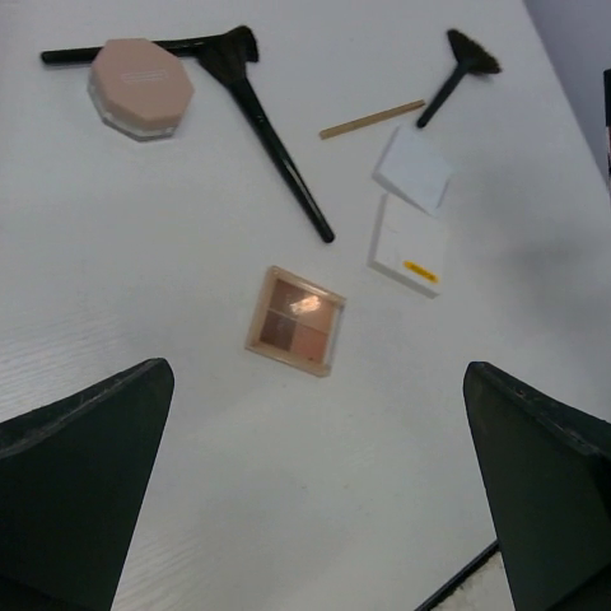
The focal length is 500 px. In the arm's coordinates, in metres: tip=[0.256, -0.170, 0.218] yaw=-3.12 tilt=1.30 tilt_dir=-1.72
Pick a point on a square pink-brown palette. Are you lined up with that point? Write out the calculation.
Square pink-brown palette: at (295, 318)
Spot straight below the gripper: (162, 438)
Offset right in the image ≈ 0.086 m
Offset up in the image ≈ 0.093 m
Image right, in the arm's axes = (cos(yaw), sin(yaw)) = (cos(-3.12), sin(-3.12)) = (-1.000, -0.022)
Image up, in the arm's axes = (-sin(yaw), cos(yaw)) = (0.022, -1.000)
Move = offset right · image right + offset up · image up = 0.086 · (-1.000, -0.022) + 0.093 · (0.022, -1.000) = (-0.084, -0.095) m
Goal = tip + move = (0.256, -0.170) + (-0.084, -0.095) = (0.172, -0.265) m
Length of the move = √((-0.084)² + (-0.095)²) = 0.127 m
Lined up (within 0.02 m)? 0.127 ≥ 0.02, so no
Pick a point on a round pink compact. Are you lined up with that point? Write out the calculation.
Round pink compact: at (140, 87)
Spot straight below the gripper: (162, 438)
Offset right in the image ≈ -0.051 m
Offset up in the image ≈ 0.227 m
Image right, in the arm's axes = (cos(yaw), sin(yaw)) = (cos(-3.12), sin(-3.12)) = (-1.000, -0.022)
Image up, in the arm's axes = (-sin(yaw), cos(yaw)) = (0.022, -1.000)
Move = offset right · image right + offset up · image up = -0.051 · (-1.000, -0.022) + 0.227 · (0.022, -1.000) = (0.056, -0.226) m
Goal = tip + move = (0.256, -0.170) + (0.056, -0.226) = (0.312, -0.396) m
Length of the move = √(0.056² + (-0.226)²) = 0.233 m
Lined up (within 0.02 m)? 0.233 ≥ 0.02, so no
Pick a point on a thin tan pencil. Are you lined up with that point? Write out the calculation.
Thin tan pencil: at (371, 119)
Spot straight below the gripper: (162, 438)
Offset right in the image ≈ 0.157 m
Offset up in the image ≈ 0.313 m
Image right, in the arm's axes = (cos(yaw), sin(yaw)) = (cos(-3.12), sin(-3.12)) = (-1.000, -0.022)
Image up, in the arm's axes = (-sin(yaw), cos(yaw)) = (0.022, -1.000)
Move = offset right · image right + offset up · image up = 0.157 · (-1.000, -0.022) + 0.313 · (0.022, -1.000) = (-0.150, -0.316) m
Goal = tip + move = (0.256, -0.170) + (-0.150, -0.316) = (0.106, -0.486) m
Length of the move = √((-0.150)² + (-0.316)²) = 0.350 m
Lined up (within 0.02 m)? 0.350 ≥ 0.02, so no
